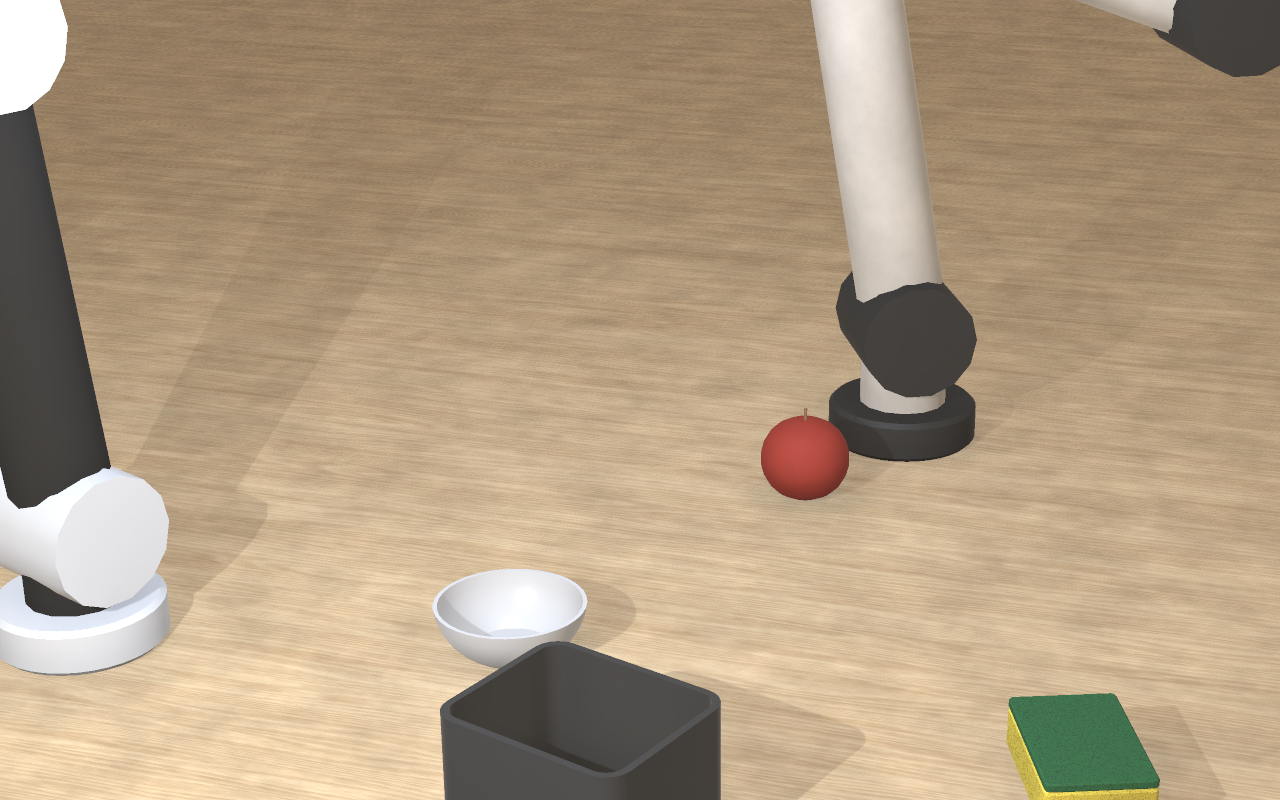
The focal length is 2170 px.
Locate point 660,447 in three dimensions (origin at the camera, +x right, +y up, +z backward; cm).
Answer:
(1.8, -4.2, -189.9)

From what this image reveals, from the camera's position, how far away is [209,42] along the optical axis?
136.94 inches

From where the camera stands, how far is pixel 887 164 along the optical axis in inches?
70.29

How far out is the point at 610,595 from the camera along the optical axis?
1634mm

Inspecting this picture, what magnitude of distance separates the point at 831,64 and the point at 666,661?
53.1 cm

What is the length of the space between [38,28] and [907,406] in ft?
2.69

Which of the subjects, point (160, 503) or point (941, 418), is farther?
point (941, 418)

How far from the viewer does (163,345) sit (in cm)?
216.0

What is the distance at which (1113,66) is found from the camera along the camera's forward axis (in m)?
3.23

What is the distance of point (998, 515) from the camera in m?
1.76

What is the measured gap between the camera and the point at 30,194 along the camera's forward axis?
1.42m

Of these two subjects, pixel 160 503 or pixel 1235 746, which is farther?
pixel 160 503

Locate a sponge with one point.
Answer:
[1078, 749]

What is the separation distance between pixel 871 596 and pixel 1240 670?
0.897 ft

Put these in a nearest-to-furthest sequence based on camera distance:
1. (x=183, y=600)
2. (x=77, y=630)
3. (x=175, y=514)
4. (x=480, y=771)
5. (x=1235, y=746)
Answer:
(x=480, y=771) → (x=1235, y=746) → (x=77, y=630) → (x=183, y=600) → (x=175, y=514)

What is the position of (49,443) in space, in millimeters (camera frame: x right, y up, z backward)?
(-404, -30, -1483)

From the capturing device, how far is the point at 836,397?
1909 mm

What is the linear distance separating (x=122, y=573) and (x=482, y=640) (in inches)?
10.39
